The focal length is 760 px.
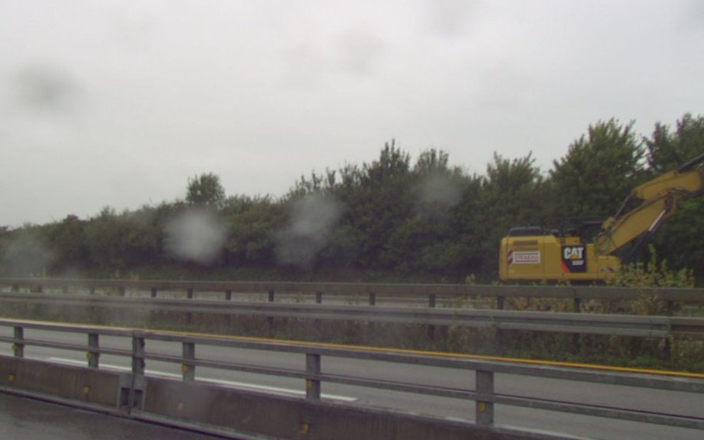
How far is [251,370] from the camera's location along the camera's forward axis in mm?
11035

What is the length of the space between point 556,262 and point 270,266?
27203mm

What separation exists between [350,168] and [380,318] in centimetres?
3476

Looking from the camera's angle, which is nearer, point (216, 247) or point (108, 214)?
point (216, 247)

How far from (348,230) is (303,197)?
5.50 meters

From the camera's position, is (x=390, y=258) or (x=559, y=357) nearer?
(x=559, y=357)

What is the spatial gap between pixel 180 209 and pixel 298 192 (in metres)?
12.6

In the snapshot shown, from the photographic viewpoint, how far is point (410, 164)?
45.9 metres

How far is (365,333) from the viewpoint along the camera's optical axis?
1526cm

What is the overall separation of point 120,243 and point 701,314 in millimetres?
51149

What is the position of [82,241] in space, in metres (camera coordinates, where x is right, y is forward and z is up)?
(-22.59, 62.16, -1.63)

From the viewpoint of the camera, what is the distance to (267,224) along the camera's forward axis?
52.0 metres

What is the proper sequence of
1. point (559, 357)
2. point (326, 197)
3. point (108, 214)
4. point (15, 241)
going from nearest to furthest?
point (559, 357) → point (326, 197) → point (108, 214) → point (15, 241)

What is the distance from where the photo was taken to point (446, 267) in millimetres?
40836

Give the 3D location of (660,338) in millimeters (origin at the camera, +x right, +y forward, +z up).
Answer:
(4417, 11459, -1670)

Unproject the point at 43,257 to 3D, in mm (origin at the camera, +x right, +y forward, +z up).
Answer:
(-26685, 63622, -3113)

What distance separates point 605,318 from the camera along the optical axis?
12.0m

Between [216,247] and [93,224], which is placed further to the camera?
[93,224]

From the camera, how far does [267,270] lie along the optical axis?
49.2 m

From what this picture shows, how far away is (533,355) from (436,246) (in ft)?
96.0

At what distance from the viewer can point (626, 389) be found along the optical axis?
31.0 feet

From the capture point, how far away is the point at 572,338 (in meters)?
12.8

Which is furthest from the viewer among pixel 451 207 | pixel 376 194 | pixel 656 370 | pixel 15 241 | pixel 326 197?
pixel 15 241
